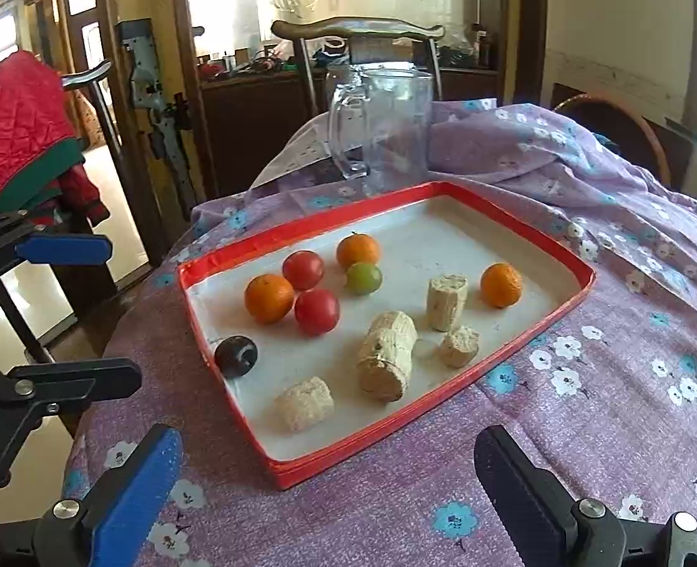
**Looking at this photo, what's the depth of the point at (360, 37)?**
75.3 centimetres.

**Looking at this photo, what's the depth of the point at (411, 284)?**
31.8 centimetres.

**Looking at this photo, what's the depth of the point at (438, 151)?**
47.9 centimetres.

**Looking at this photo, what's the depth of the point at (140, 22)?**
89.2 centimetres.

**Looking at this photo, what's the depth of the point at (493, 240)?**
36.6 centimetres.

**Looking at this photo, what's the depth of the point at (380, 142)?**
41.3 centimetres.

